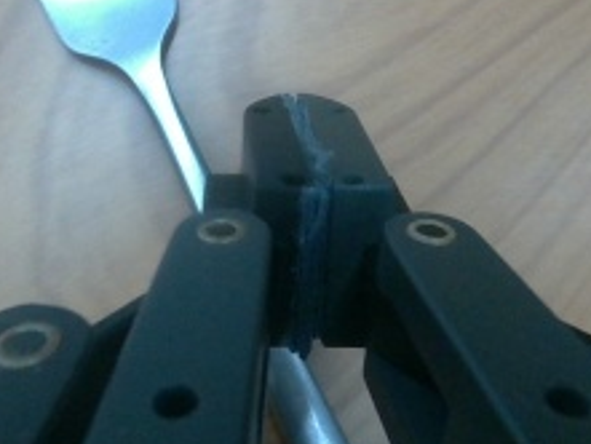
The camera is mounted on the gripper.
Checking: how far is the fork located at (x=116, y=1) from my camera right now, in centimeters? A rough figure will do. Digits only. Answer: 11
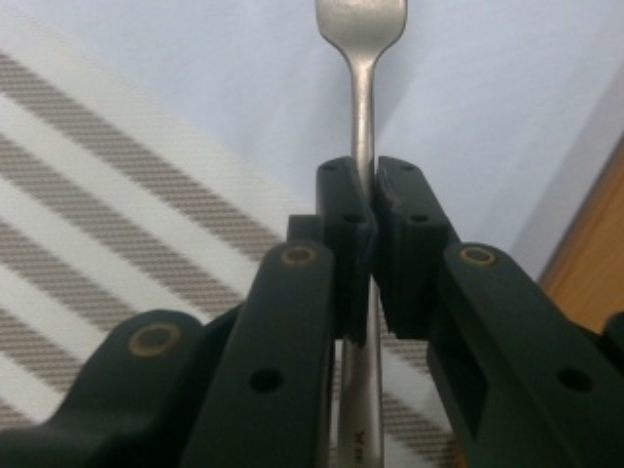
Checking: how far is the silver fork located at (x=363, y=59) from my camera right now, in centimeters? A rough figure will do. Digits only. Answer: 11
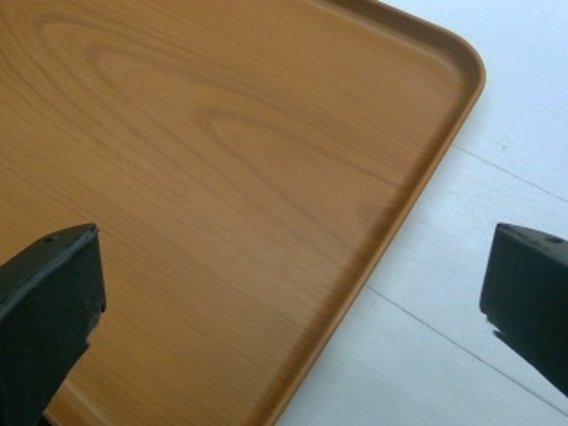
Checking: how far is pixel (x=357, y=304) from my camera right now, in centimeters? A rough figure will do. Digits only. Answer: 18
